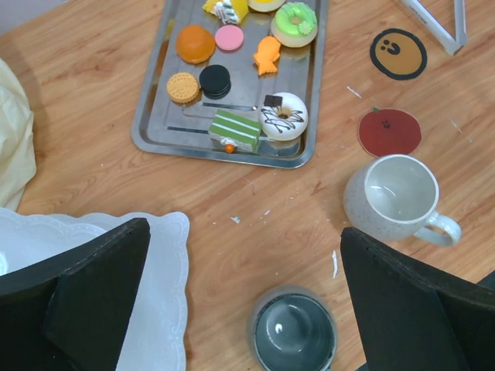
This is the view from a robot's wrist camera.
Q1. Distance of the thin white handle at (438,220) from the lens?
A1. 34.9 centimeters.

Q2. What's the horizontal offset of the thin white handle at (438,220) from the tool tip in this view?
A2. Right 20.2 centimeters.

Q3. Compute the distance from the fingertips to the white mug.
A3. 33.4 centimeters.

